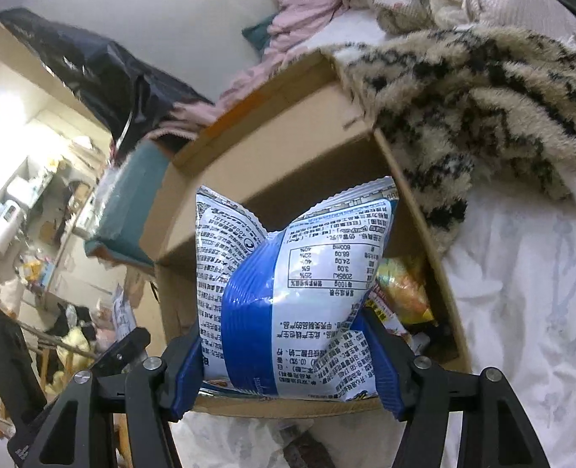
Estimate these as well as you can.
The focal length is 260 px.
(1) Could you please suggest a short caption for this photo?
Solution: Gripper holding a package above a box
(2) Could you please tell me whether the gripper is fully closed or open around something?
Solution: Open around a package
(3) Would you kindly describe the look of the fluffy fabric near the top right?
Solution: It has a shaggy texture with mottled dark and pale patches.
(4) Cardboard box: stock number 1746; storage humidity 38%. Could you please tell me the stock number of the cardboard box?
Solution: The stock number of the cardboard box is 1746.
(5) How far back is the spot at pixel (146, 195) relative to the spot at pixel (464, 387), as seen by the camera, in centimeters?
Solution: 58.6 cm
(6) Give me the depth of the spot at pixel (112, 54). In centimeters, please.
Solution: 61.4 cm
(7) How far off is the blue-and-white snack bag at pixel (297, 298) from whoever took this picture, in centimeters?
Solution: 8.4 cm
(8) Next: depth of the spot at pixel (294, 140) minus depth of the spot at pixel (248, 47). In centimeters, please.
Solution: -96.4 cm
